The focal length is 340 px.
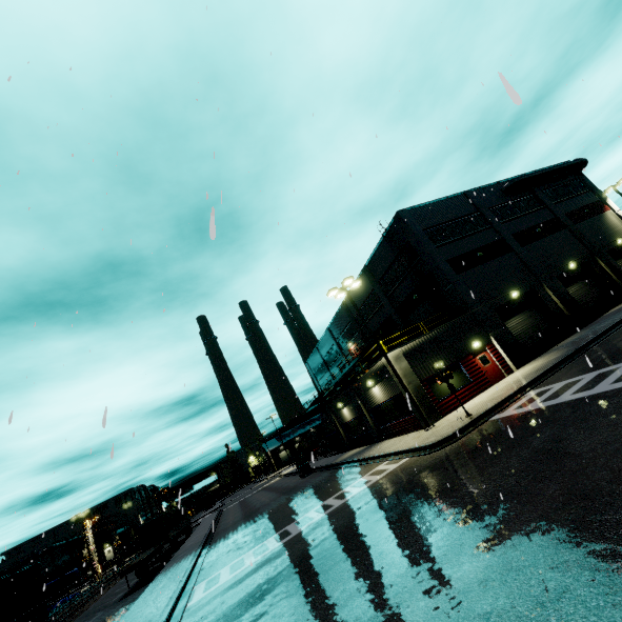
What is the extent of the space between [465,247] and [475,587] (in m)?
26.7

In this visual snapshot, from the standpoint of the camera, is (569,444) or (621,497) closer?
(621,497)

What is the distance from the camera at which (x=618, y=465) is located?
5.91 metres

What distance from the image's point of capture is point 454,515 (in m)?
7.61

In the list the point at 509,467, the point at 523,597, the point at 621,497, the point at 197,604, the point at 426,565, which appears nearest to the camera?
the point at 523,597

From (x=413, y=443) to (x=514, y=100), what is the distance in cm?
1852

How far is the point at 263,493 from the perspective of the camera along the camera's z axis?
1807 inches

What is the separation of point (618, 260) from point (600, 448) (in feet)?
114

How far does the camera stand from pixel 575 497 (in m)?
5.73

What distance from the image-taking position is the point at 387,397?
23942 millimetres

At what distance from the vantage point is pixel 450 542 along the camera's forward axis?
258 inches

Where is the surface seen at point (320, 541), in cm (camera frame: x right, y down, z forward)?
(33, 747, 1116)

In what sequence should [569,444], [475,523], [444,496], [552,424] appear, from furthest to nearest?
[552,424], [444,496], [569,444], [475,523]

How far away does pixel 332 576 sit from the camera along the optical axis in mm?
8056

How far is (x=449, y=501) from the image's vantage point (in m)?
8.47

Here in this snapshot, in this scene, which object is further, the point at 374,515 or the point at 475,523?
the point at 374,515

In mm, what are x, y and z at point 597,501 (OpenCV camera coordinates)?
(4461, 2955, 5295)

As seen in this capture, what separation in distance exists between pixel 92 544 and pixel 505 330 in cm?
6716

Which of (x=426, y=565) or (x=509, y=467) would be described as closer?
(x=426, y=565)

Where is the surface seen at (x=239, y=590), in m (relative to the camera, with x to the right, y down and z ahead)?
(-2.23, 8.76, 10.82)

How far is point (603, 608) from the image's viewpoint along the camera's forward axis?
3.56 m

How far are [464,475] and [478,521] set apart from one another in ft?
10.5

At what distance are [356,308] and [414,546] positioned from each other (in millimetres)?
15404
